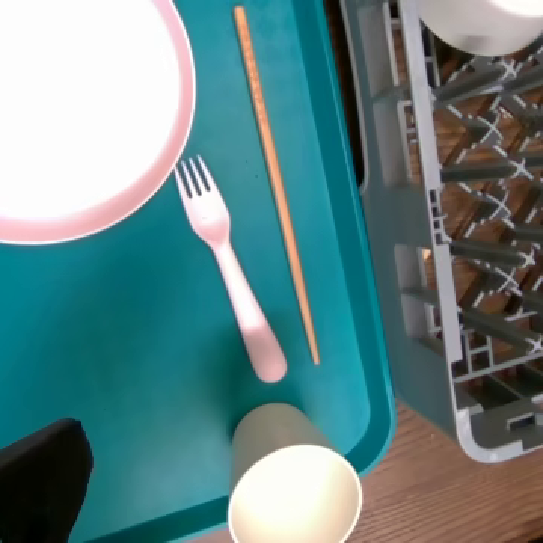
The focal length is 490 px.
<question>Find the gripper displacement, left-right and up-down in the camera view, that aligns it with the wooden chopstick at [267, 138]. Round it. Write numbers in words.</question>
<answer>four centimetres to the left, then one centimetre up</answer>
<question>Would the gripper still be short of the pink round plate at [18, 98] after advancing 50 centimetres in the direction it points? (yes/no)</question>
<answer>no</answer>
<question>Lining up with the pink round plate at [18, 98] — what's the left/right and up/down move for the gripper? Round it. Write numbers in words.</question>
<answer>eighteen centimetres to the left, then four centimetres up</answer>
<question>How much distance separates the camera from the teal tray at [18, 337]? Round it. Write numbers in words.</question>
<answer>thirty centimetres</answer>
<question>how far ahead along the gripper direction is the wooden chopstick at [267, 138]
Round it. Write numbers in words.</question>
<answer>twenty-six centimetres</answer>
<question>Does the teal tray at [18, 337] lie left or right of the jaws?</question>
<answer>left</answer>
